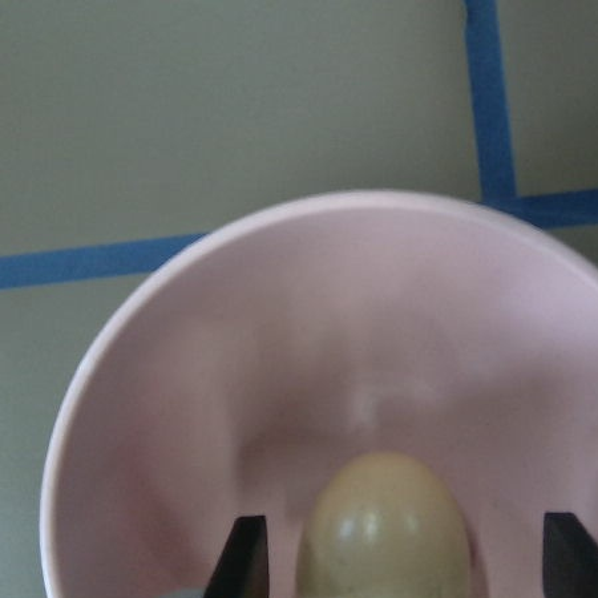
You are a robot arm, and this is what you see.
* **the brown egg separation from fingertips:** 1.5 centimetres.
